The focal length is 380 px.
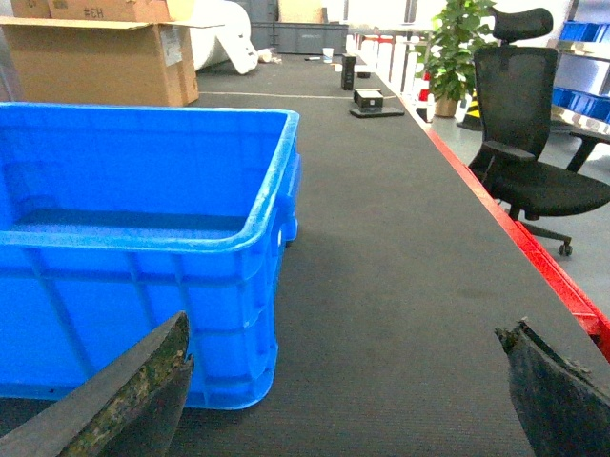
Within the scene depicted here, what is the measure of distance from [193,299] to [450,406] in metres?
0.233

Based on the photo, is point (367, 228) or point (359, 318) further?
point (367, 228)

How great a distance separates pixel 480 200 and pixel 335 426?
527mm

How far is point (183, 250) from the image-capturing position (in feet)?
0.724

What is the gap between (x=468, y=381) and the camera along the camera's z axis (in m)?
0.344

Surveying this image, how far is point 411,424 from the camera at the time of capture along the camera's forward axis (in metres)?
0.310

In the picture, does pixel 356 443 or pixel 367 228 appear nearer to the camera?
pixel 356 443

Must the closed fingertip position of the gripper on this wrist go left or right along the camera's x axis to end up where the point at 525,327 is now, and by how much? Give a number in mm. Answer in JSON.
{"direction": "right", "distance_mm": 44}

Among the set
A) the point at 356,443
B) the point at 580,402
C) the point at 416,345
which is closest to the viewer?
the point at 580,402

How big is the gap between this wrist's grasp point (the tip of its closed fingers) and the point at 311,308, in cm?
32.6

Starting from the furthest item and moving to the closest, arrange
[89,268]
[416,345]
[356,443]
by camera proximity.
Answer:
[416,345] > [356,443] > [89,268]

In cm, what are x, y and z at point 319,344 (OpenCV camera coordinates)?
(0.8, 10.8, 37.8)

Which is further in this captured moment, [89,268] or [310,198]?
[310,198]

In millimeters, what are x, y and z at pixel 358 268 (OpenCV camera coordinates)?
(60, 43, 488)

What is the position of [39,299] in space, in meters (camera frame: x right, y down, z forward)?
(-0.180, 0.043, 0.251)

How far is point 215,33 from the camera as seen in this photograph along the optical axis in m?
1.780

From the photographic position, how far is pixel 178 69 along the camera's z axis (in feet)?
3.944

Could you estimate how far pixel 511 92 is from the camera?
5.946 feet

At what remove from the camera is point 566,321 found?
0.415 metres

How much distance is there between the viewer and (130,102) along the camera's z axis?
3.782ft

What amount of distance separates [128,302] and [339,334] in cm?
21.2

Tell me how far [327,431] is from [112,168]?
17.80 inches

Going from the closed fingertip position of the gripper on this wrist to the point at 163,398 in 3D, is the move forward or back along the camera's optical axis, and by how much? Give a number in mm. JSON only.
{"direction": "back", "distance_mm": 22}

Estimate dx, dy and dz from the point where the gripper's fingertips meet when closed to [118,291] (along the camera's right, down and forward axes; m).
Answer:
(-0.133, 0.014, 0.144)

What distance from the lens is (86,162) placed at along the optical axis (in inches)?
21.11

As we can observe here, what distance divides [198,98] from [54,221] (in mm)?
956

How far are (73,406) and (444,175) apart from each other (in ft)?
2.664
